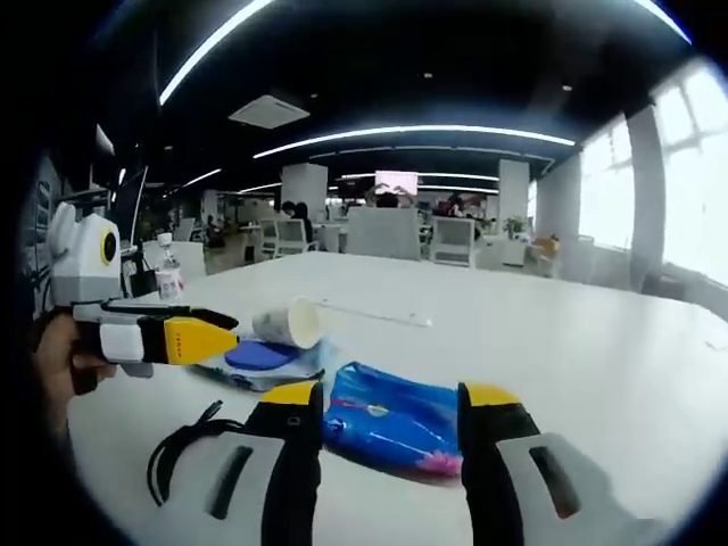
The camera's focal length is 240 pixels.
**Question:** What distance is the surface at <565, 231> from the camera at?
A: 723.8 cm
B: 354.3 cm
**Answer:** B

**Question:** Using depth, how far is the surface at <586, 193> from the flat blue-and-white packet at <259, 357>?
A: 1540.0 cm
B: 452.0 cm
C: 834.3 cm
D: 2842.7 cm
**Answer:** B

**Question:** Am I right that the white table at <569, 341> is closer to the camera than the flat blue-and-white packet at <259, 357>, or not?
A: Yes
B: No
**Answer:** B

**Question:** distance from camera to the white paper cup at <290, 323>?
A: 28.5 cm
B: 81.3 cm
C: 48.1 cm
**Answer:** A

